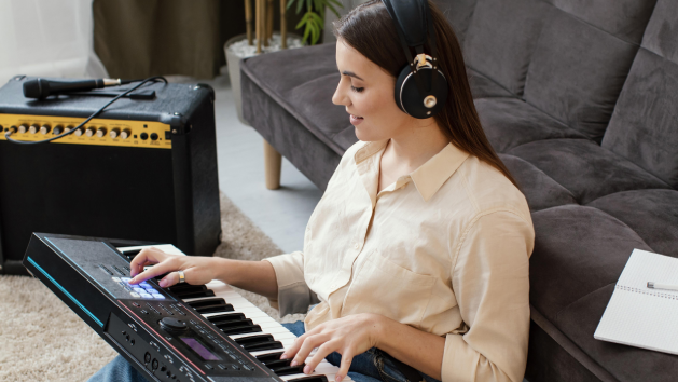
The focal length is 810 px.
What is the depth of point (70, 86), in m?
2.102
